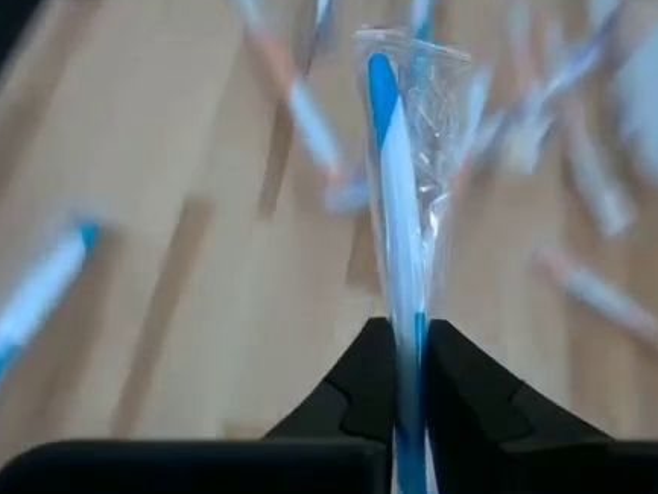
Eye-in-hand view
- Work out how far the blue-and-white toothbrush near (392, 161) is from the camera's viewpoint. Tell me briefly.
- Around 10 cm.
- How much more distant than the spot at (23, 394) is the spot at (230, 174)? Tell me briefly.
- The spot at (230, 174) is 6 cm farther back.
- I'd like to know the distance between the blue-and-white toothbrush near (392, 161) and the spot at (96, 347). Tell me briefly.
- ~17 cm
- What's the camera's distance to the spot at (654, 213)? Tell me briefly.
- It's roughly 33 cm from the lens.
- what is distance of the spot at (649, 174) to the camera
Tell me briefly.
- That's 34 cm.
